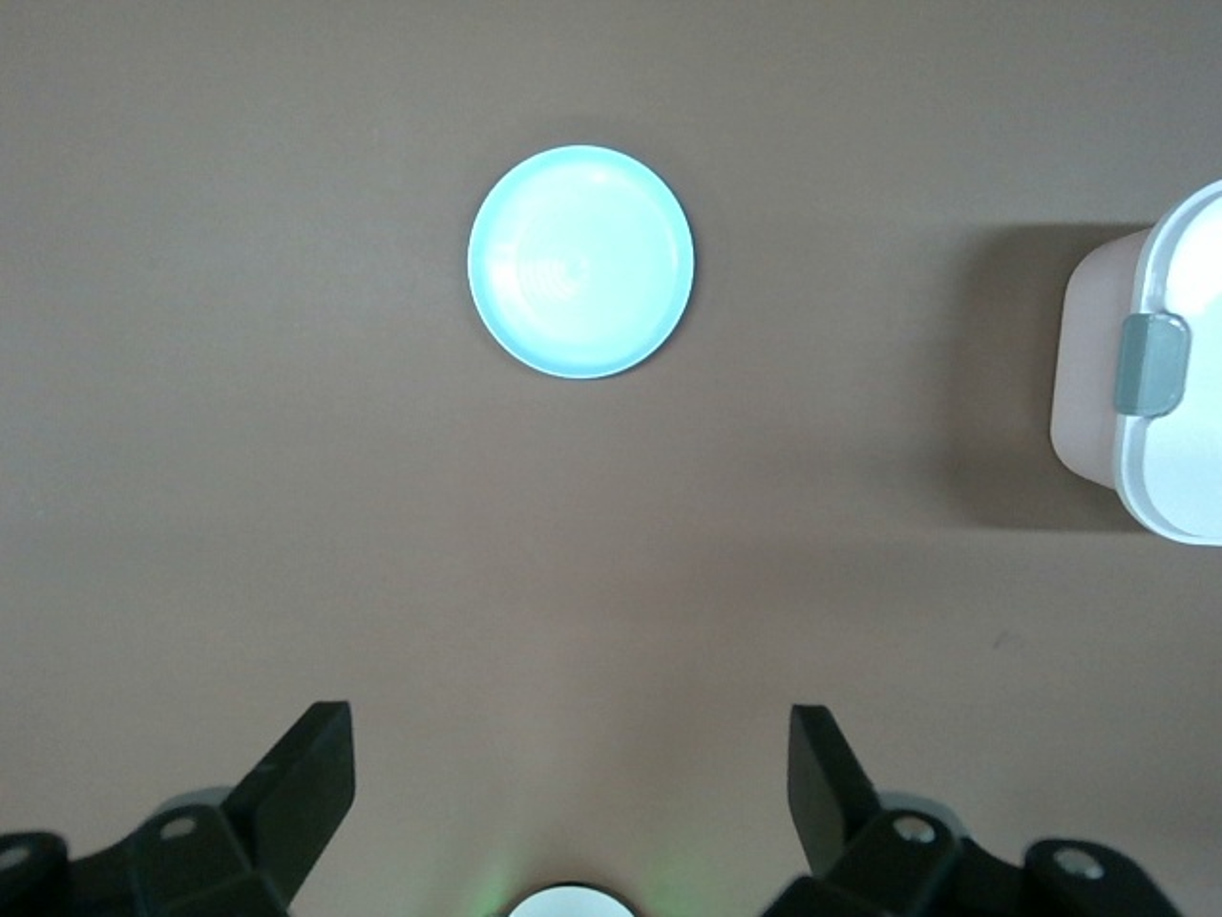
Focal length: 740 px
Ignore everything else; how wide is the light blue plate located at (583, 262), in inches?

~7.3in.

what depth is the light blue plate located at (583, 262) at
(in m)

~0.618m.

